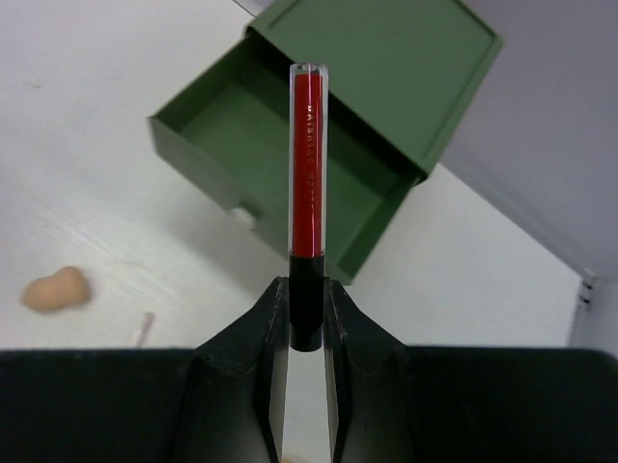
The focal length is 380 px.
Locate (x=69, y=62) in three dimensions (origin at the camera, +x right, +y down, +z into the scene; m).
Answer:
(-0.281, -0.200, 0.447)

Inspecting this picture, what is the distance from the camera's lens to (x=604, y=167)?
1.642ft

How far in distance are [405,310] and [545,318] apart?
0.26 m

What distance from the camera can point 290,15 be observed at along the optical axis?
303 mm

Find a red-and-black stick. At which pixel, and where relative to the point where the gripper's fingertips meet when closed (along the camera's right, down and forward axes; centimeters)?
(308, 164), offset (0.1, -4.2, -2.4)

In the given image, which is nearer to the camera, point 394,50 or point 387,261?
point 394,50

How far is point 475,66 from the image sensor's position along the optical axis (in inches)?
14.10

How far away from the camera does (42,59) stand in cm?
43.7

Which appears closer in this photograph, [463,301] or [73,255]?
[73,255]

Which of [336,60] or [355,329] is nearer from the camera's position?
[355,329]

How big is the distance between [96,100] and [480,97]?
1.620ft

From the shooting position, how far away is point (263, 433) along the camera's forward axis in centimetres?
6.8

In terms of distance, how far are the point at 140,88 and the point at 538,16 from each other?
0.46 m

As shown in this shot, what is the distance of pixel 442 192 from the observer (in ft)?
1.95

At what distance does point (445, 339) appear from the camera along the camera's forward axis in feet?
1.73

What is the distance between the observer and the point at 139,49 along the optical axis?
0.48 m

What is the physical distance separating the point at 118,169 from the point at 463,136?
489 millimetres

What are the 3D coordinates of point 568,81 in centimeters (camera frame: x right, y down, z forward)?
(30.8, -17.4, 44.0)
